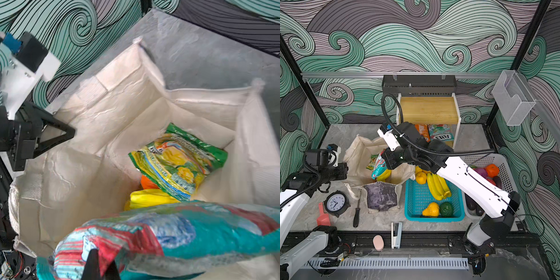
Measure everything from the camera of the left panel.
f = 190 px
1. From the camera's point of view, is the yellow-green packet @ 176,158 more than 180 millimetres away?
yes
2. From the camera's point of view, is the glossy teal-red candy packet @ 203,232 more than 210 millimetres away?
no
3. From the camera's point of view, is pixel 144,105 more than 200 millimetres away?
yes
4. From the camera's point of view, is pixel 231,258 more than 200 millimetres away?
no
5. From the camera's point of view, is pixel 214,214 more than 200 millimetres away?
no
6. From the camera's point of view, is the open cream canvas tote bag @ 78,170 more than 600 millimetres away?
no
